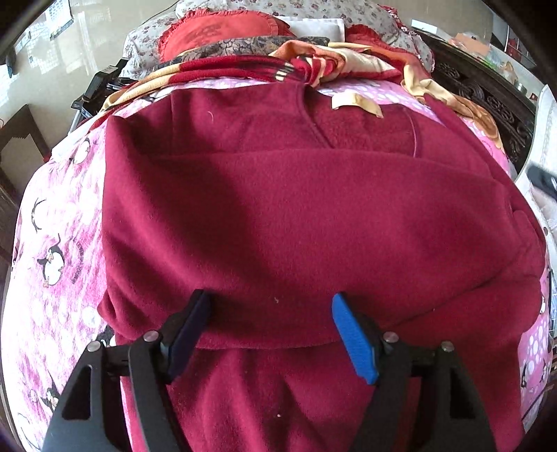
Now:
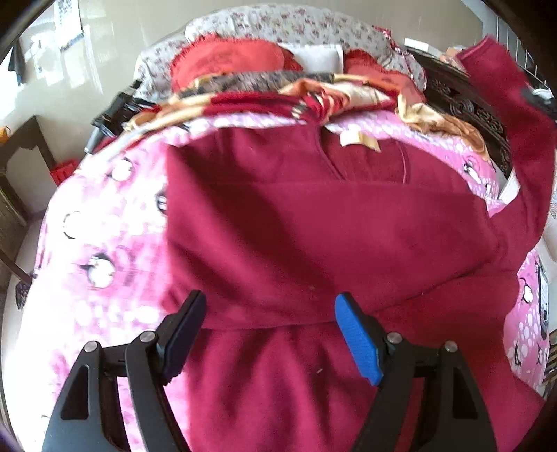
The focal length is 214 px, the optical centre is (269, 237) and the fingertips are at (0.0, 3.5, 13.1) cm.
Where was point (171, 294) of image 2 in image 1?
[107, 295]
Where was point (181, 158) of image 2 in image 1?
[120, 130]
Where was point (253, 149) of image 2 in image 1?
[213, 113]
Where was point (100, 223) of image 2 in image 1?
[60, 212]
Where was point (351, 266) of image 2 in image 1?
[338, 268]
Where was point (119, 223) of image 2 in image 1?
[75, 210]
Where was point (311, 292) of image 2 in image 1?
[275, 305]
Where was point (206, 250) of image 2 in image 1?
[142, 243]
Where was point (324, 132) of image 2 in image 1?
[311, 92]
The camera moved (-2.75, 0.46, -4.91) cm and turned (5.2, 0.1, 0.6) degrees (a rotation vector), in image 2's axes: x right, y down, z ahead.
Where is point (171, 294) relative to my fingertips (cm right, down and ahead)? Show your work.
In image 1: (107, 295)
Lens distortion: too large to triangulate
Depth by eye ≈ 14.9 cm
Right of the camera ≈ -7.6 cm
Down from the camera ≈ 4.4 cm
From the fingertips = (right, down, depth) - fingertips = (-7.6, 4.4, 14.9) - (0.0, 3.5, 13.1) = (-7.6, 0.9, 1.8) cm
Would the fingertips close on that exact spot? no
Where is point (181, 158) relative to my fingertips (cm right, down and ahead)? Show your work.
In image 1: (120, 130)
Lens distortion: too large to triangulate
Depth by eye ≈ 16.5 cm
Right of the camera ≈ -7.6 cm
Down from the camera ≈ -6.9 cm
From the fingertips = (right, down, depth) - fingertips = (-7.6, -6.9, 16.5) - (0.0, 3.5, 13.1) = (-7.6, -10.4, 3.4) cm
Would the fingertips close on that exact spot? no
